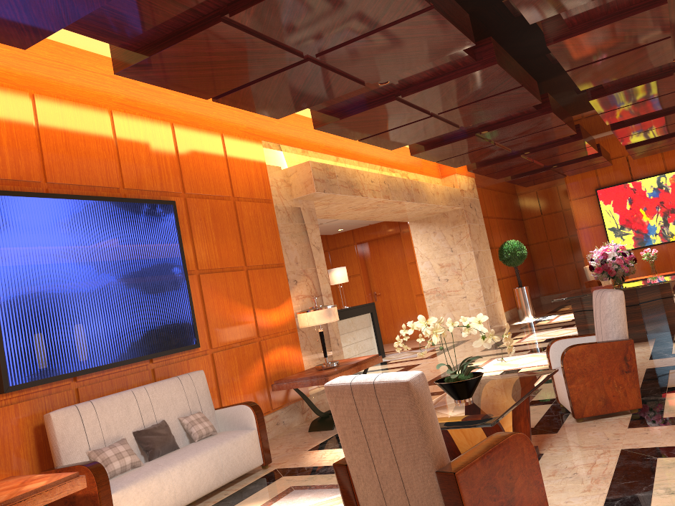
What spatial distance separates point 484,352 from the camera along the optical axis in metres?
10.6

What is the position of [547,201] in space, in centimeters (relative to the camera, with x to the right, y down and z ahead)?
(641, -159, 1937)

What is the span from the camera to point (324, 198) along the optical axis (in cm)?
884

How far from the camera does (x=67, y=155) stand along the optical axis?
17.4 feet

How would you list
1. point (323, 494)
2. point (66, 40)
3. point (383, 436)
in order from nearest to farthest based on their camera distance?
point (383, 436)
point (323, 494)
point (66, 40)

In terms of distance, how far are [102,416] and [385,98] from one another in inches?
165

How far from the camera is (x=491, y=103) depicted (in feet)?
25.0

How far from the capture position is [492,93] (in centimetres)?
720

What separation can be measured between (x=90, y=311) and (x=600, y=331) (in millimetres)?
4199

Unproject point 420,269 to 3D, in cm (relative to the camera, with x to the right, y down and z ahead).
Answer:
(185, 35, 1407)

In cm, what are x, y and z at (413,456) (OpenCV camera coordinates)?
(31, 83, 261)

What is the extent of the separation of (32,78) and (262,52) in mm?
1972

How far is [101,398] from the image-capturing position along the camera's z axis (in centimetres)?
487

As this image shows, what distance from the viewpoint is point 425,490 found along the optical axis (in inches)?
103

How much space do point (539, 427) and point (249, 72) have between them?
12.2 feet

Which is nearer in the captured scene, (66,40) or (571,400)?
(571,400)

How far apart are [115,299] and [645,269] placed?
1450 centimetres

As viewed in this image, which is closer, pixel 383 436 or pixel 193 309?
pixel 383 436

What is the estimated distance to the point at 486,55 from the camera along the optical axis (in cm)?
624

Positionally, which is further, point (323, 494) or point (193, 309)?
point (193, 309)

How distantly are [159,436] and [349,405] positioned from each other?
274 centimetres

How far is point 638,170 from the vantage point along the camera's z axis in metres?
16.1

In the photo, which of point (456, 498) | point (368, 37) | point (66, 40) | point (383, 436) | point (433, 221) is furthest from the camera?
point (433, 221)
